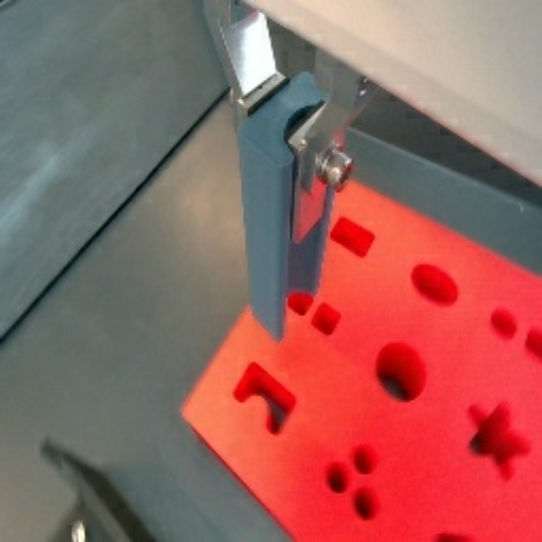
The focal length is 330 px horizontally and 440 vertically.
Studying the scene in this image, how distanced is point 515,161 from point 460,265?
0.248 meters

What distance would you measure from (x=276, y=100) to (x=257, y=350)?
170 millimetres

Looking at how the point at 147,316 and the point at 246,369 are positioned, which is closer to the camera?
the point at 246,369

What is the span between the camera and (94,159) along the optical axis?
40.6 cm

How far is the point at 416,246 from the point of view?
291mm

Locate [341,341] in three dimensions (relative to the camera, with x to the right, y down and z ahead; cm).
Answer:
(6.0, 4.2, 25.9)

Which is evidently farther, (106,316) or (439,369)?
(106,316)

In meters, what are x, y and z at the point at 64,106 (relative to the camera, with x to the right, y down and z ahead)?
(-0.241, -0.148, 0.394)

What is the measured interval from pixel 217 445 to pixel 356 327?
126mm

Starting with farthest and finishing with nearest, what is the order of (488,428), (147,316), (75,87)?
(75,87)
(147,316)
(488,428)

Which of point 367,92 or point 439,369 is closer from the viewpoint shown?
point 367,92

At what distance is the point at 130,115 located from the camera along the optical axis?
43.3cm

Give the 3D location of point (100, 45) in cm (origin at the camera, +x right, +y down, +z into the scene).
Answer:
(-21.1, -21.8, 42.1)

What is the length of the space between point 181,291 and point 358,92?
29.4 centimetres

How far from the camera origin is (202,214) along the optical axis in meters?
0.403

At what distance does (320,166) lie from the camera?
0.114m

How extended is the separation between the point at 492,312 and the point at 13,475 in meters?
0.416

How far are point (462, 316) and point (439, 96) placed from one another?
234 mm

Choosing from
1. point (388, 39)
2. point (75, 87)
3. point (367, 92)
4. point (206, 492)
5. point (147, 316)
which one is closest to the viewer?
point (388, 39)

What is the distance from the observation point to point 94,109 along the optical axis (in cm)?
41.1

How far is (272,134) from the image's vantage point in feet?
0.382

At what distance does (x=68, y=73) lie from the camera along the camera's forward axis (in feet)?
1.311

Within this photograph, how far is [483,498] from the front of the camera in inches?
8.02
